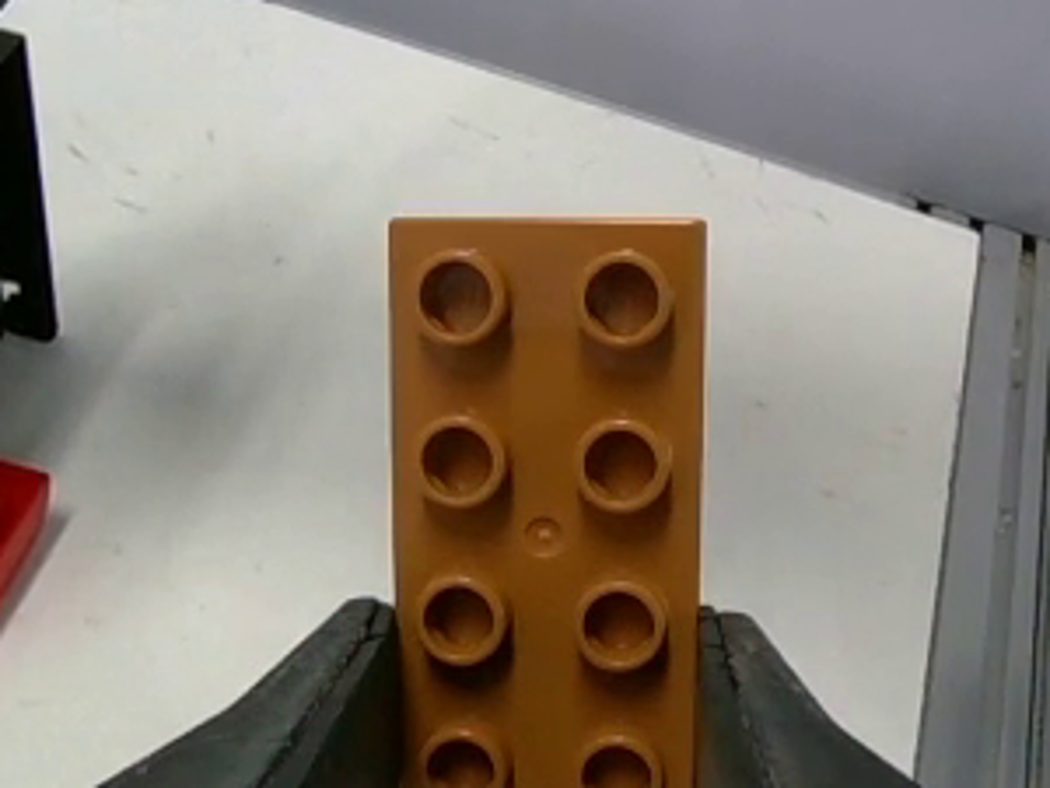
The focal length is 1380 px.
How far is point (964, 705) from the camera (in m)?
0.51
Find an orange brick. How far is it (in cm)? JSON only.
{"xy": [547, 474], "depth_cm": 13.6}
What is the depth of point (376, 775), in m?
0.12
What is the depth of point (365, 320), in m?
0.57
